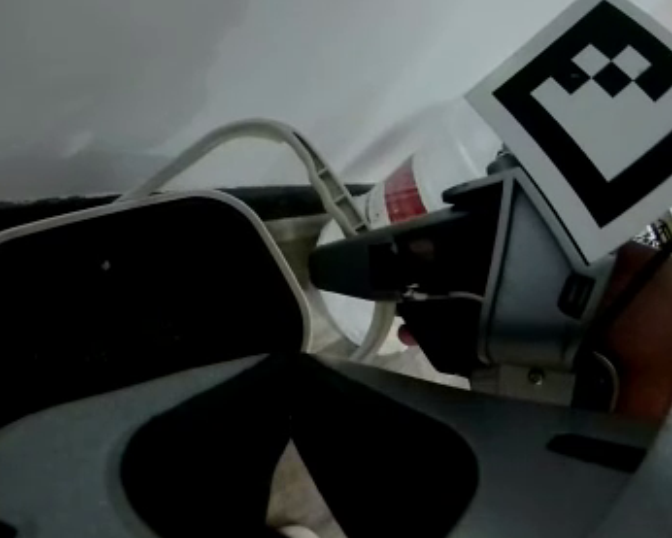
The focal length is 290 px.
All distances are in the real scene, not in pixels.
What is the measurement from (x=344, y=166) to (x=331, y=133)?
0.10m

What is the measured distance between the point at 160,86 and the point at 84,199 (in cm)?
16.5

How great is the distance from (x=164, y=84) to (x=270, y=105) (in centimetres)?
11.1

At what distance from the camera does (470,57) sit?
0.32 metres

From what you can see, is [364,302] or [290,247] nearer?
[364,302]

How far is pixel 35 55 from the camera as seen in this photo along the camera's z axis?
94 mm

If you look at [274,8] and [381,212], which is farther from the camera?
[381,212]

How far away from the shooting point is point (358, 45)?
23.1 cm

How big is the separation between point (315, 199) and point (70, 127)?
1.308 feet

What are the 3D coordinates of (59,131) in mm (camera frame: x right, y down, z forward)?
(-220, -103, 154)

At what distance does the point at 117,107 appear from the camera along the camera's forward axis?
169 millimetres

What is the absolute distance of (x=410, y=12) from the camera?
0.21m

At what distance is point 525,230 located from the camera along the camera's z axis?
0.08 meters

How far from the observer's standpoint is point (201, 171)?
302mm

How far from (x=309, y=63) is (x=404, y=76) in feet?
0.46

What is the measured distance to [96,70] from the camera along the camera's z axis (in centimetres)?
13.1

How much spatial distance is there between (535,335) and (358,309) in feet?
1.26

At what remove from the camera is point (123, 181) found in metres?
0.25

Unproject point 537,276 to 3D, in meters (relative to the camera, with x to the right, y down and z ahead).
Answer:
(0.056, 0.004, 0.077)

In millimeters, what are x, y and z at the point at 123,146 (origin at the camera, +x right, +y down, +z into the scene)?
(-194, -108, 209)

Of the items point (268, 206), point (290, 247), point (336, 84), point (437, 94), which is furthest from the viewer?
point (290, 247)

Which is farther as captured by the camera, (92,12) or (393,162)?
(393,162)

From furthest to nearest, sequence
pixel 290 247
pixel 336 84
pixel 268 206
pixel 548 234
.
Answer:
pixel 290 247 → pixel 268 206 → pixel 336 84 → pixel 548 234
